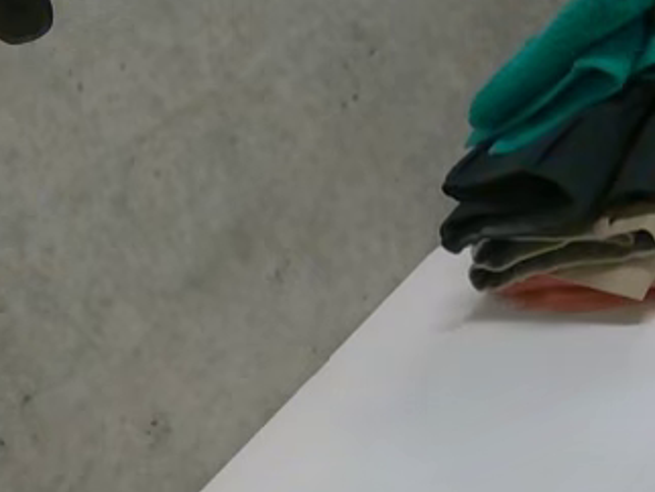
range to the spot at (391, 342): 79.9 centimetres.
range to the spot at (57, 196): 71.2 centimetres.
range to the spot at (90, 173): 73.5 centimetres.
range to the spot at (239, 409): 78.8 centimetres.
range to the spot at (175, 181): 78.8 centimetres.
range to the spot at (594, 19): 51.9 centimetres.
